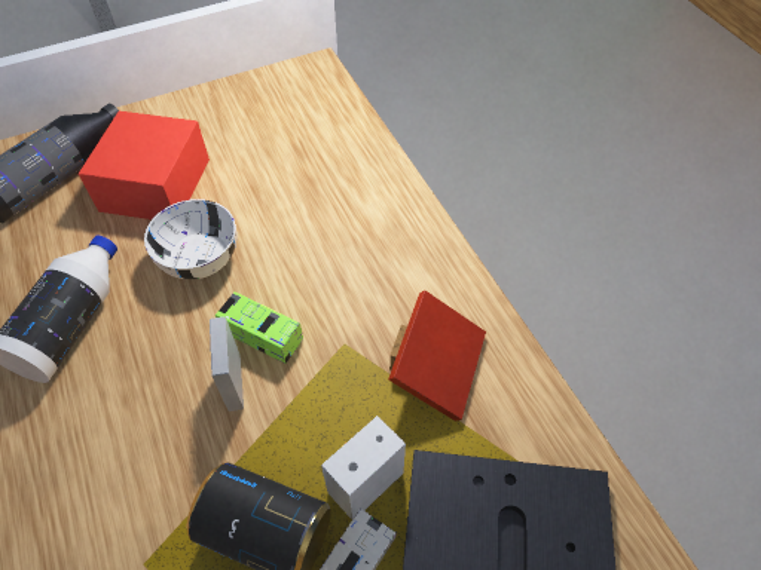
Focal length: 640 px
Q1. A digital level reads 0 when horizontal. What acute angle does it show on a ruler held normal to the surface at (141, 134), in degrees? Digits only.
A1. 90

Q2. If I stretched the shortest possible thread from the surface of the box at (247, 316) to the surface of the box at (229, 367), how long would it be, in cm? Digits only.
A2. 1.5

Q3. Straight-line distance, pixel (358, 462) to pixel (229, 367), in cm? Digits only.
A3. 16.1

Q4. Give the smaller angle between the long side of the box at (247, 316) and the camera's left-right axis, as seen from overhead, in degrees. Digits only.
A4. 29

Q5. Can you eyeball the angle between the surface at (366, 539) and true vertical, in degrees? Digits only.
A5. 90

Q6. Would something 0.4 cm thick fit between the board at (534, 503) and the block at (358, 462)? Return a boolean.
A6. True

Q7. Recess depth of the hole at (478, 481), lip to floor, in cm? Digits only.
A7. 0.6

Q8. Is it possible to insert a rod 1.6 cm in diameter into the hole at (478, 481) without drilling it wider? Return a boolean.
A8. False

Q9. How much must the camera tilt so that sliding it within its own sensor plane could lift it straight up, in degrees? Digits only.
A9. 55

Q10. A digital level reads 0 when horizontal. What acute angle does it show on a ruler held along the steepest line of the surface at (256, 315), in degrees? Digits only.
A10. 0

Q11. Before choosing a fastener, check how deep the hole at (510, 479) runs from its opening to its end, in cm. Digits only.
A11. 0.9

